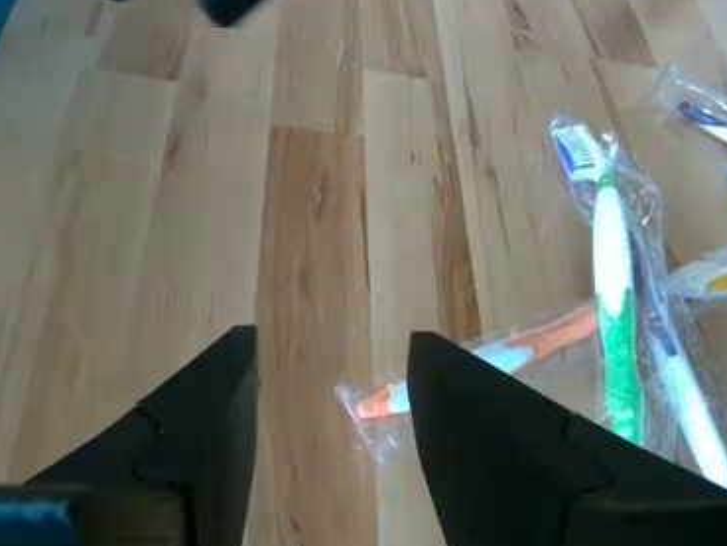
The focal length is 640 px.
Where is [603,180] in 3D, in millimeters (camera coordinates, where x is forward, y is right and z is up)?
(299, 105, 41)

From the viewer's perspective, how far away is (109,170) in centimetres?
25.6

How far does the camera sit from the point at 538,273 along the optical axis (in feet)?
0.935

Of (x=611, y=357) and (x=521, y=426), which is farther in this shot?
(x=611, y=357)

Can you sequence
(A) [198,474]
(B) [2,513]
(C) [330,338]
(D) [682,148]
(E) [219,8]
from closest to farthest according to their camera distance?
1. (B) [2,513]
2. (A) [198,474]
3. (E) [219,8]
4. (C) [330,338]
5. (D) [682,148]

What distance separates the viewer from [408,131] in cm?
31.4

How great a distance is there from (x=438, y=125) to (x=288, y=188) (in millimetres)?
91

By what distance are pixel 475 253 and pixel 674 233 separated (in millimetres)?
106

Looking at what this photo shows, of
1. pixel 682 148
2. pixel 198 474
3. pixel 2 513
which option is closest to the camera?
pixel 2 513

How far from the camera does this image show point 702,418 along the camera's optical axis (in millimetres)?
240

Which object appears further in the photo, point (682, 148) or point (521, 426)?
point (682, 148)

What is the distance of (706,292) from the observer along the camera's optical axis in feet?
0.951

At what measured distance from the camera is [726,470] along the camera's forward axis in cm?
23.3

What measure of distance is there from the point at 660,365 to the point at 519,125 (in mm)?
143

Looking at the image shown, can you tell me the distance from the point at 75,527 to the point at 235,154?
10.16 inches

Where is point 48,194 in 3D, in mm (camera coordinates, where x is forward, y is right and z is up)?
(241, -127, 32)

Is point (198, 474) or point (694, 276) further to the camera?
point (694, 276)

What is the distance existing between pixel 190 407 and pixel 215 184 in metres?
0.205

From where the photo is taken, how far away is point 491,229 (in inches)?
11.51

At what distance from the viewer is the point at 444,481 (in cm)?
9.2

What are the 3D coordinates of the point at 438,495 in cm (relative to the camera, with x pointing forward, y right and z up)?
(9.4, 1.0, -3.2)

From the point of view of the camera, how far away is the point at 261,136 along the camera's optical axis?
0.288 metres

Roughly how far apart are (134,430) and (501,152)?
0.282m
